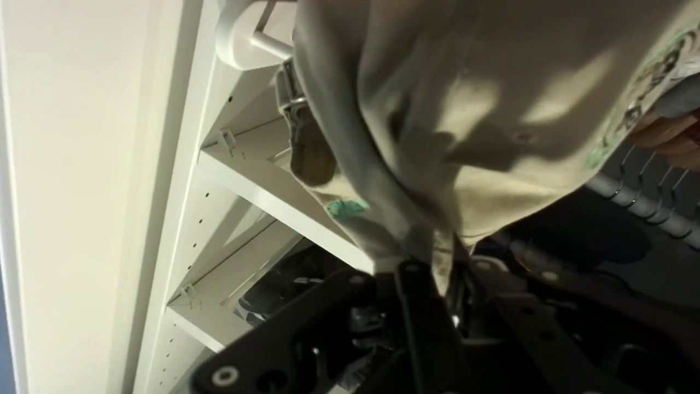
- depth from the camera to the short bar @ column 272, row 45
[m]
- 0.242 meters.
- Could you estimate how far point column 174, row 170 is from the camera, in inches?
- 12.6 inches.
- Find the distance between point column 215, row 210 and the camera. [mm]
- 385 millimeters.
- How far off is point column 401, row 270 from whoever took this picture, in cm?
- 12.4 centimeters.
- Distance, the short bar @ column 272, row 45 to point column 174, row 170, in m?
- 0.141 meters.
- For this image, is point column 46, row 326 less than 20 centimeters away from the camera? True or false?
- False.
